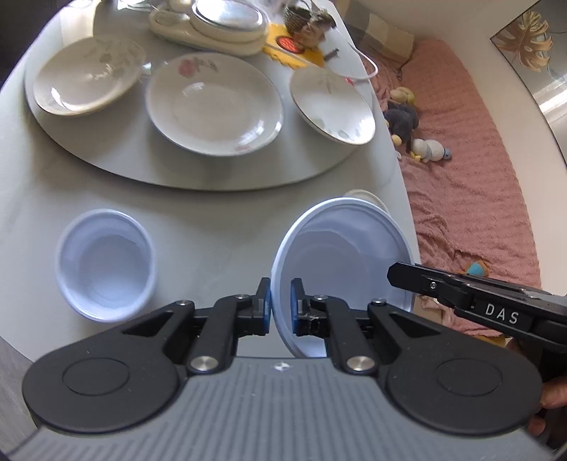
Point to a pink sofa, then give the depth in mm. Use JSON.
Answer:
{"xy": [471, 160], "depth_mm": 1206}

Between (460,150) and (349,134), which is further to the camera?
(460,150)

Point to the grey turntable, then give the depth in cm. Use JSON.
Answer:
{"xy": [106, 160], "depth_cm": 29.0}

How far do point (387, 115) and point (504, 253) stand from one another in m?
0.95

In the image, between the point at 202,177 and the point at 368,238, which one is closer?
the point at 368,238

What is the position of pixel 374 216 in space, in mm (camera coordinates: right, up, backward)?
(67, 6, -190)

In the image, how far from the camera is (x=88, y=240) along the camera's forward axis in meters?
0.27

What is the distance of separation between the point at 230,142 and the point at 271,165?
0.07 metres

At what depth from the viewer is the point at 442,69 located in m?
1.36

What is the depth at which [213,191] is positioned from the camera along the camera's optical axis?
1.190 ft

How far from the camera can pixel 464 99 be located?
1.26 m

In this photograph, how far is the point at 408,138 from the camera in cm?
126.2

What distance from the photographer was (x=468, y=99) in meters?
1.24

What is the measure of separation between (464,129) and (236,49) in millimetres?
1465

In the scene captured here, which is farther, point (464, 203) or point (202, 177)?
point (464, 203)

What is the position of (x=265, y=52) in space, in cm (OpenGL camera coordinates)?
(-3.4, 35.7, -47.2)

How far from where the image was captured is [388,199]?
1.714ft

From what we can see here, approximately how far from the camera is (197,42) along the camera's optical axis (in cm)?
37.4

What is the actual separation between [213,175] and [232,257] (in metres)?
0.11
